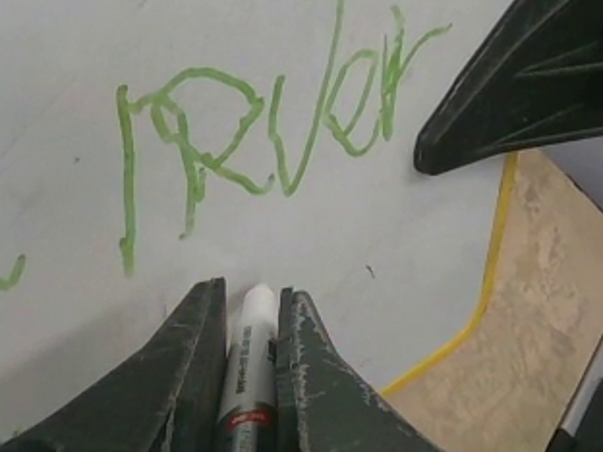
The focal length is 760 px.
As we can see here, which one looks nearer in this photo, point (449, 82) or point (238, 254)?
point (238, 254)

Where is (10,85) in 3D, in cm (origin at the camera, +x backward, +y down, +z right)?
(-13.0, -2.5, -5.1)

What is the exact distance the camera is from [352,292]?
22.9 centimetres

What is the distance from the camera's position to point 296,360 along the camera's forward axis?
0.351 feet

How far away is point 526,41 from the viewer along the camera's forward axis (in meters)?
0.21

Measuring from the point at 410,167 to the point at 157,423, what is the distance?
0.501ft

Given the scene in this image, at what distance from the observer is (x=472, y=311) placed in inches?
11.51

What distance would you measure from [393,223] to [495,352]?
329 millimetres

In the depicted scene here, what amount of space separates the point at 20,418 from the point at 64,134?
6.6cm

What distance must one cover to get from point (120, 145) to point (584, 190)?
24.75 inches

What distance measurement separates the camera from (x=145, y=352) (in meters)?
0.11

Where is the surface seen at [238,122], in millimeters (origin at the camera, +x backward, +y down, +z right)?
(-169, -23, -14)

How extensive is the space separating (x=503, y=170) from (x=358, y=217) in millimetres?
69

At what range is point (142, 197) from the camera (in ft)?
0.53

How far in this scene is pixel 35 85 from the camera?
133 millimetres

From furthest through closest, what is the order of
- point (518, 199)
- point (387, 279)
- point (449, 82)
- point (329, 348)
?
point (518, 199)
point (387, 279)
point (449, 82)
point (329, 348)

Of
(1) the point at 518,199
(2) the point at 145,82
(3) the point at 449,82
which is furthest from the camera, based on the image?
(1) the point at 518,199

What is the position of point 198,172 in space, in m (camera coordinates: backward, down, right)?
(-0.168, -0.012, -0.023)

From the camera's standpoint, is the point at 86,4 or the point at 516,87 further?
the point at 516,87

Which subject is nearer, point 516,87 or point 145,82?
point 145,82

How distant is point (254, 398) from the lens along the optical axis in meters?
0.11

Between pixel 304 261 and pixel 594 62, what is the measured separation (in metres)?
0.11

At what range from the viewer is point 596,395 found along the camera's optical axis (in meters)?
0.55
